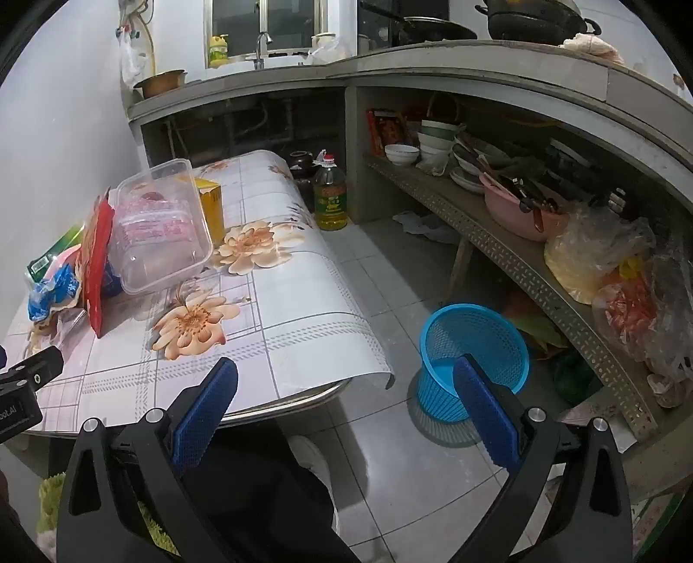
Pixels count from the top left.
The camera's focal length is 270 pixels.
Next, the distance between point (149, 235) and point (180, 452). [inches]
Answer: 8.9 in
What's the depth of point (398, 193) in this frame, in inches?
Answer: 47.8 in
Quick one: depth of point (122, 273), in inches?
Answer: 7.4 in
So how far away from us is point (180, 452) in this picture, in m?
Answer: 0.055 m
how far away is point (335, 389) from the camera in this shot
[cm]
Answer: 17.1 cm
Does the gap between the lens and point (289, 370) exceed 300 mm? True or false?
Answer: false
